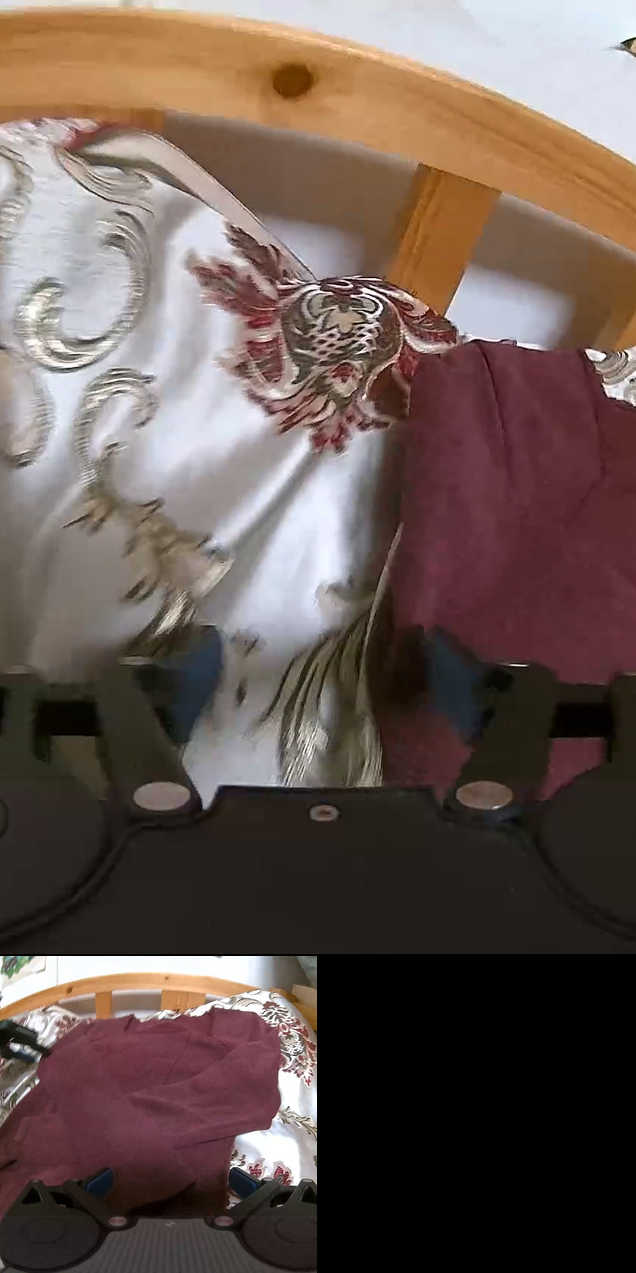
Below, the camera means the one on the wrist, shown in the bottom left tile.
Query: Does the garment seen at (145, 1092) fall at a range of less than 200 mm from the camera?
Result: No
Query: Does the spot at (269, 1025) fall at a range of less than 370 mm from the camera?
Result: Yes
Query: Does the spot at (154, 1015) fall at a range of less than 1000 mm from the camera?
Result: Yes
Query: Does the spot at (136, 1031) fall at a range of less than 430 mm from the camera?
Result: Yes
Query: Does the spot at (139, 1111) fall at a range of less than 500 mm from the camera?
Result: Yes
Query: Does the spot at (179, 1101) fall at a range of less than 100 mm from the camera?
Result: No
